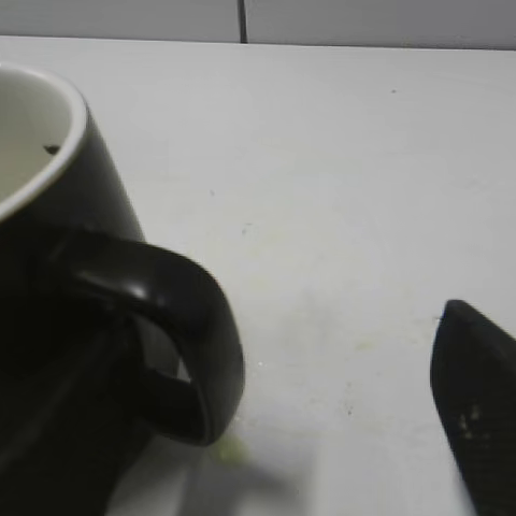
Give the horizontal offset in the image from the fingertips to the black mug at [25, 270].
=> 4.6 centimetres left.
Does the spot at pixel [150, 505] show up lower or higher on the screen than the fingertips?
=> Lower.
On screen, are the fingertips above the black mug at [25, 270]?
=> No.
